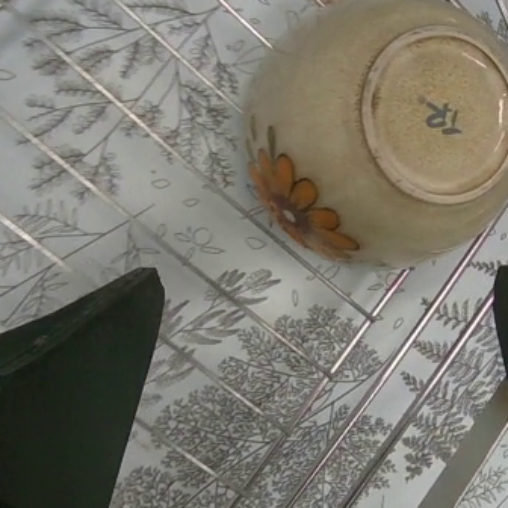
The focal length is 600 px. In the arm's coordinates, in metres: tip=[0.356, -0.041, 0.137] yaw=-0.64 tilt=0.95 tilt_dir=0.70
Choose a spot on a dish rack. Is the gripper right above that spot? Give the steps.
Dish rack: at (14, 183)
Where the gripper would land: (247, 259)
Error right in the image ≈ -0.095 m
Error up in the image ≈ 0.031 m
Image right, in the arm's axes = (cos(yaw), sin(yaw)) = (cos(-0.64), sin(-0.64)) = (0.802, -0.597)
Image up, in the arm's axes = (-sin(yaw), cos(yaw)) = (0.597, 0.802)
Move = error right * image right + error up * image up = -0.095 * (0.802, -0.597) + 0.031 * (0.597, 0.802) = (-0.058, 0.082) m
New position = tip + move = (0.356, -0.041) + (-0.058, 0.082) = (0.298, 0.041) m
Distance to move = sqrt((-0.058)^2 + 0.082^2) = 0.100 m
Lined up (within 0.02 m)? 0.100 >= 0.02, so no
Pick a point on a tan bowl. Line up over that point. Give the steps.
Tan bowl: at (386, 115)
Where the gripper would land: (247, 259)
Error right in the image ≈ 0.030 m
Error up in the image ≈ 0.050 m
Image right, in the arm's axes = (cos(yaw), sin(yaw)) = (cos(-0.64), sin(-0.64)) = (0.802, -0.597)
Image up, in the arm's axes = (-sin(yaw), cos(yaw)) = (0.597, 0.802)
Move = error right * image right + error up * image up = 0.030 * (0.802, -0.597) + 0.050 * (0.597, 0.802) = (0.054, 0.022) m
New position = tip + move = (0.356, -0.041) + (0.054, 0.022) = (0.410, -0.019) m
Distance to move = sqrt(0.054^2 + 0.022^2) = 0.058 m
Lined up before moving (within 0.02 m)? 0.058 >= 0.02, so no
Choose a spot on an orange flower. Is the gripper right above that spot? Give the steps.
Orange flower: at (289, 198)
Where the gripper would land: (247, 259)
Error right in the image ≈ 0.005 m
Error up in the image ≈ 0.024 m
Image right, in the arm's axes = (cos(yaw), sin(yaw)) = (cos(-0.64), sin(-0.64)) = (0.802, -0.597)
Image up, in the arm's axes = (-sin(yaw), cos(yaw)) = (0.597, 0.802)
Move = error right * image right + error up * image up = 0.005 * (0.802, -0.597) + 0.024 * (0.597, 0.802) = (0.018, 0.016) m
New position = tip + move = (0.356, -0.041) + (0.018, 0.016) = (0.374, -0.025) m
Distance to move = sqrt(0.018^2 + 0.016^2) = 0.024 m
Lined up (within 0.02 m)? 0.024 >= 0.02, so no
